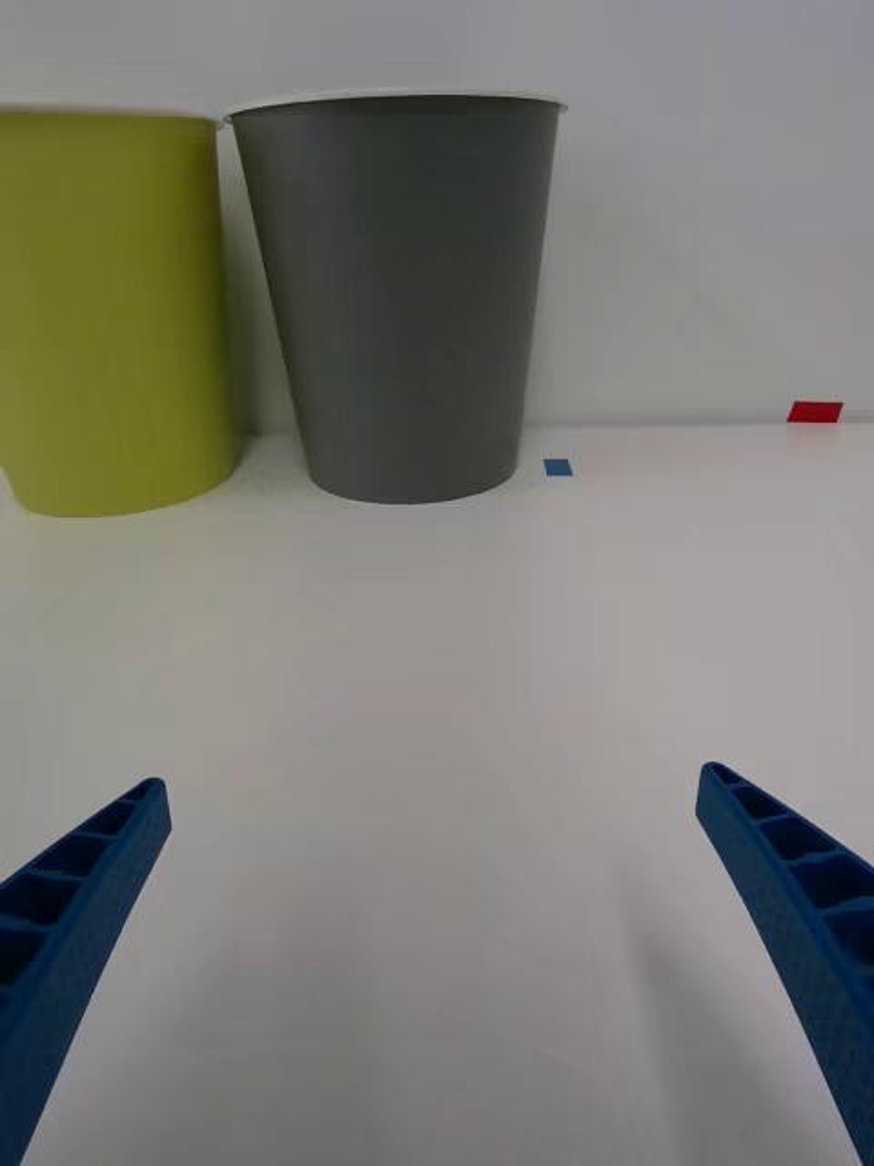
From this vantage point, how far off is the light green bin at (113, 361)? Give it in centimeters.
Approximately 43 centimetres.
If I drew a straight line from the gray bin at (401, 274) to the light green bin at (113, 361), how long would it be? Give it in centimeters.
Approximately 18 centimetres.
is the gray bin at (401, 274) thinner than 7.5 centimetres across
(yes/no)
No.
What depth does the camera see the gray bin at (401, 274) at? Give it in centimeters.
Approximately 40 centimetres.
